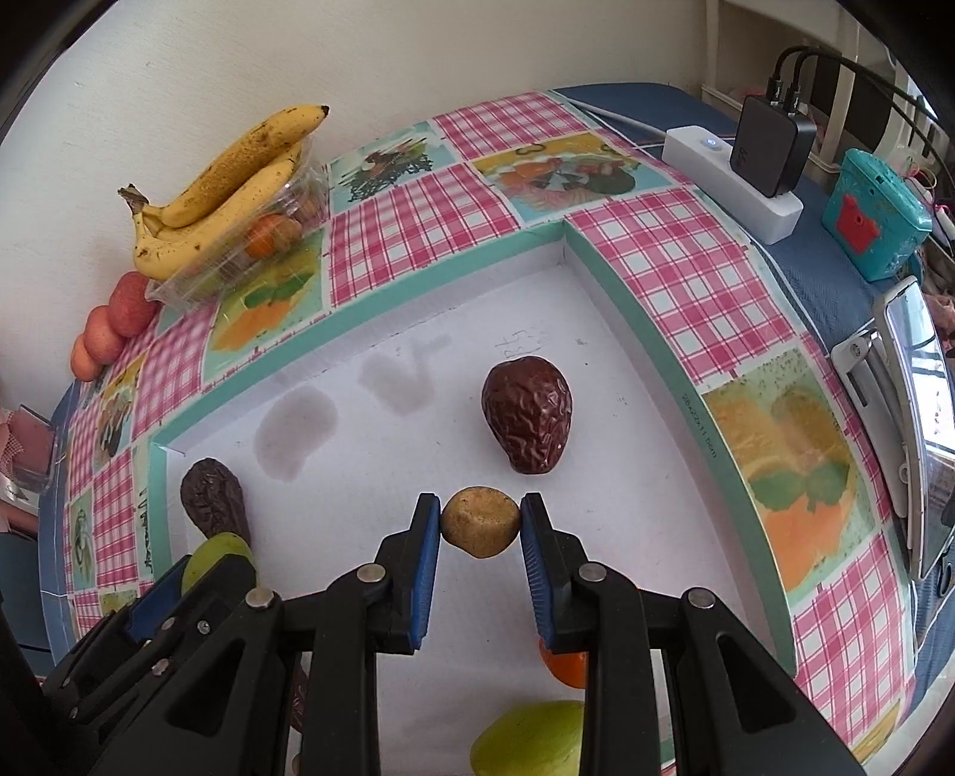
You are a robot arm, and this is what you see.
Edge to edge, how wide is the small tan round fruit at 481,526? About 2.5 cm across.
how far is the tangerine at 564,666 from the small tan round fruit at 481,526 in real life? Around 5.6 cm.
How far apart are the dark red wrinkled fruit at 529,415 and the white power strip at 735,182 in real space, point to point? roughly 22.2 cm
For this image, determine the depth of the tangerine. 9.5 cm or so.
